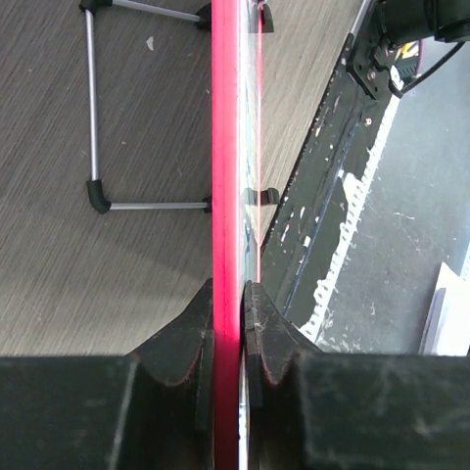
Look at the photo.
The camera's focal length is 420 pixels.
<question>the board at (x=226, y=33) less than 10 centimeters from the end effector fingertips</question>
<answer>yes</answer>
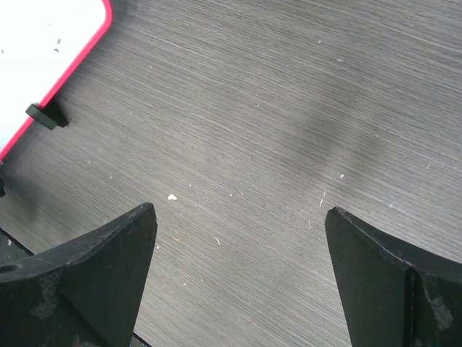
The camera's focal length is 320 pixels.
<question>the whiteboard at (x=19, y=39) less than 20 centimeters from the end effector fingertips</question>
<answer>no</answer>
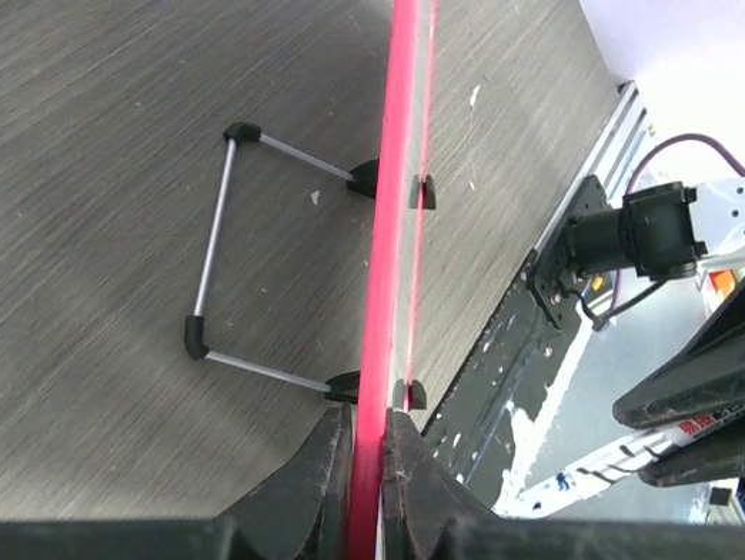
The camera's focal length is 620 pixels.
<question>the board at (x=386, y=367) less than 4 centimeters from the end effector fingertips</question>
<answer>yes</answer>
